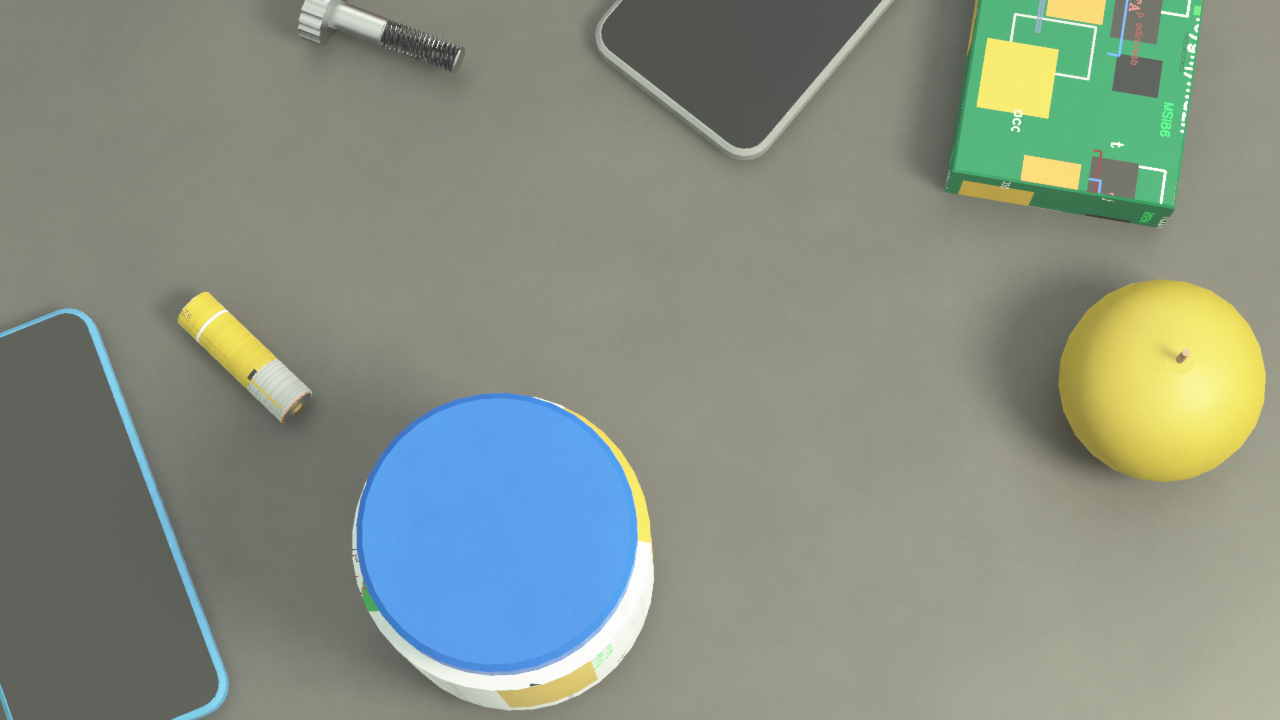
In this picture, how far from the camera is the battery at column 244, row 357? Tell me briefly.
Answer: Close to 0.806m.
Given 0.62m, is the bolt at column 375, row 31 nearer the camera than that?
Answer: No.
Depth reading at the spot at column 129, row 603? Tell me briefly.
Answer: It's about 0.794m away.
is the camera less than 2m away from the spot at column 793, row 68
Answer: Yes.
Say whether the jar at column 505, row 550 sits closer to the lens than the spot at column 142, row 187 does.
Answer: Yes.
